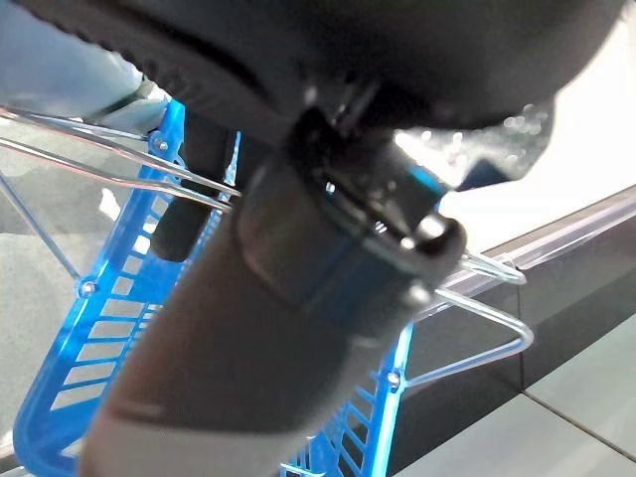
- extra depth of the spot at x=588, y=151 over the spot at x=508, y=260: 8 inches
- extra depth of the spot at x=492, y=282 over the spot at x=88, y=323: 13 inches
- extra depth of the spot at x=556, y=317 over the spot at x=120, y=262: 16 inches
- sensor-to-spot at x=130, y=247 distance: 10 inches
- the spot at x=588, y=151 distance from the spot at x=120, y=262: 44 inches
- estimated 3D distance, the spot at x=130, y=247 to the spot at x=492, y=282: 23 inches
- Distance (the spot at x=556, y=317, the spot at x=88, y=323): 32 inches
